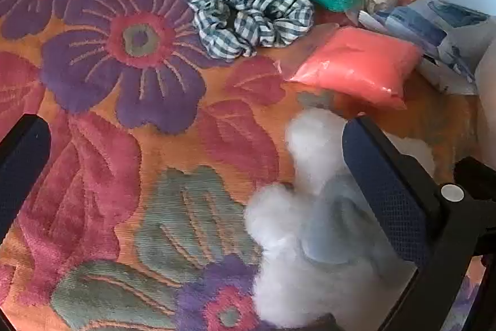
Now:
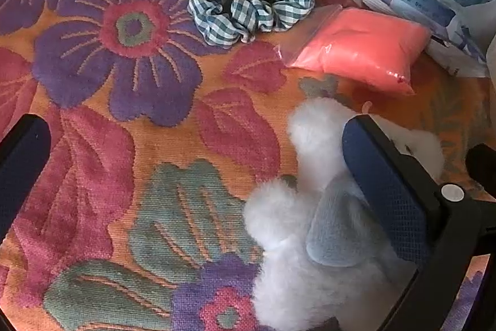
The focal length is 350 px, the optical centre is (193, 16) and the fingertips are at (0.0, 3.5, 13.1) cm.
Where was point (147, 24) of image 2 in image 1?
[153, 36]
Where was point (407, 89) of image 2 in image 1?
[399, 103]
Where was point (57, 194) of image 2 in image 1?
[64, 197]
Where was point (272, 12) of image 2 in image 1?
[273, 28]
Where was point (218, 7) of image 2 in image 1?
[222, 22]
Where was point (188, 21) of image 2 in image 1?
[192, 35]
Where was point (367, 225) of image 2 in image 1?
[359, 226]
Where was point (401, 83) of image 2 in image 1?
[394, 98]
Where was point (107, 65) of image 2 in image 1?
[114, 74]
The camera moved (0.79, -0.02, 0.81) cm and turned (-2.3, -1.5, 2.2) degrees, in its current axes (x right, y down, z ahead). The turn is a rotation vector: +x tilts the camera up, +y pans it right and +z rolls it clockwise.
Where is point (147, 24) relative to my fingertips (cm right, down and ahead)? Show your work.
Match in image 1: (153, 36)
Lens distortion: small
Without the rotation = (153, 36) rotated by (2.3, 1.5, -2.2) degrees = (163, 23)
Parallax in x = 163 - 147 = 16 px
Pixels from centre = 163 - 193 = -30 px
Depth = (focal length * move right - pixels from centre * move ahead) / parallax = (350 * 0.79 - (-30) * 0.81) / 16 = (276.5 - (-24.3)) / 16 = 300.8 / 16 = 18.8 cm
Right of the camera = (x - centre x) * depth / focal length = (147 - 193) * 18.8 / 350 = -2.5 cm
Down from the camera = (y - centre y) * depth / focal length = (24 - 16) * 18.8 / 350 = 0.4 cm
Offset = (right, down, depth) - fingertips = (-2.5, 0.4, 18.8) - (0.0, 3.5, 13.1) = (-2.5, -3.1, 5.7) cm
Would closing now pinch that exact spot? no
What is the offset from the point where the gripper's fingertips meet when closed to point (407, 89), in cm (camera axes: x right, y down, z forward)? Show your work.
Match in image 1: (399, 103)
Lens distortion: too large to triangulate
Estimated depth ≈ 13.0 cm
Right of the camera ≈ 9.3 cm
Down from the camera ≈ 3.2 cm
Offset = (right, down, depth) - fingertips = (9.3, 3.2, 13.0) - (0.0, 3.5, 13.1) = (9.3, -0.3, -0.1) cm
Would closing now pinch that exact spot? no
